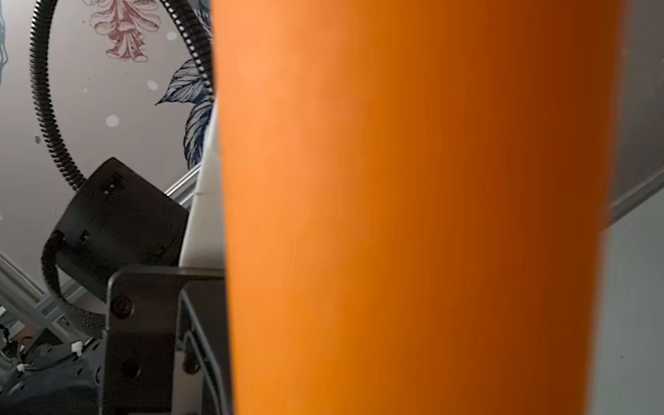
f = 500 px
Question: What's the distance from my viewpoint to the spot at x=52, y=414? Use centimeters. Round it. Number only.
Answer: 38

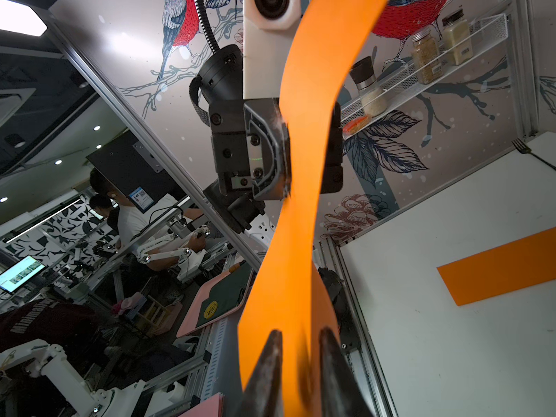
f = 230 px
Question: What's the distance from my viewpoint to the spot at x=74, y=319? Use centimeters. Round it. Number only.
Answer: 221

